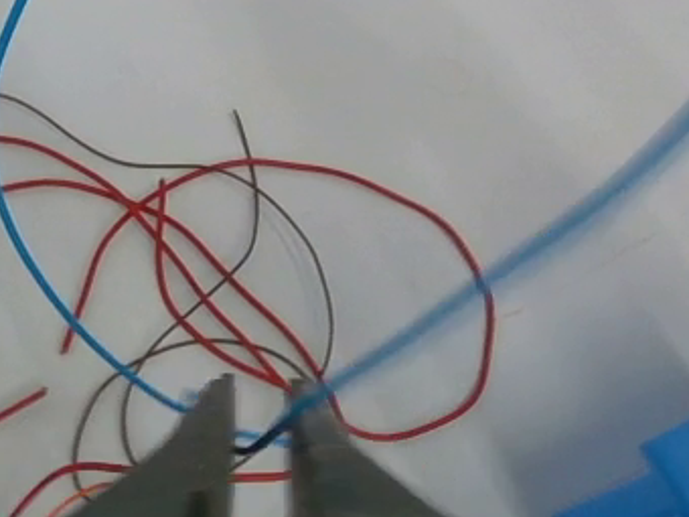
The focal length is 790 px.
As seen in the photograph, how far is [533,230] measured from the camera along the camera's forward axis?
439 millimetres

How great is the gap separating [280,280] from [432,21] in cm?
20.8

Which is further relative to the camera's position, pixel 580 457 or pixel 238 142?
pixel 238 142

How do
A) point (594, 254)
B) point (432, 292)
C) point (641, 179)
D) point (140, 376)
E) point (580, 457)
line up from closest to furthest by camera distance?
point (140, 376) < point (580, 457) < point (432, 292) < point (594, 254) < point (641, 179)

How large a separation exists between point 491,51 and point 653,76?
107mm

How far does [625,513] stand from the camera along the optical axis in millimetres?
298

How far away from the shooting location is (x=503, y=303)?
412 millimetres

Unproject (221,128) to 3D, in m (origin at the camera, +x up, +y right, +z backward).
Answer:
(0.069, -0.066, -0.422)

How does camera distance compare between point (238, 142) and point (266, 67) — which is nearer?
point (238, 142)

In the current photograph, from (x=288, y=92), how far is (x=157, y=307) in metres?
0.15

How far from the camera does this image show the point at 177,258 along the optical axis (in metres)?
0.37

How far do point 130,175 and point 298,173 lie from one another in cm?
8.7

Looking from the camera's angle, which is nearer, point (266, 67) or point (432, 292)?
point (432, 292)

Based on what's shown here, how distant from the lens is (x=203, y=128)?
0.42m

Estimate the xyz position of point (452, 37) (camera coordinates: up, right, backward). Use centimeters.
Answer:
(13.3, 6.4, -49.6)

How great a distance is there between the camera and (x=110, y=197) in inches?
15.16

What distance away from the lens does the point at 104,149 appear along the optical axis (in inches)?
15.69

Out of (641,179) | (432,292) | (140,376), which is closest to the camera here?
(140,376)

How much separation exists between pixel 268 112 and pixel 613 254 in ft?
0.66

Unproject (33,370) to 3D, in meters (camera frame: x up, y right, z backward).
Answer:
(-0.049, -0.137, -0.335)

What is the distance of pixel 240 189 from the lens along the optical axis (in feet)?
1.33

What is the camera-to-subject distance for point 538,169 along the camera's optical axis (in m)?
0.46

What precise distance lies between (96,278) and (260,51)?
17.0 centimetres
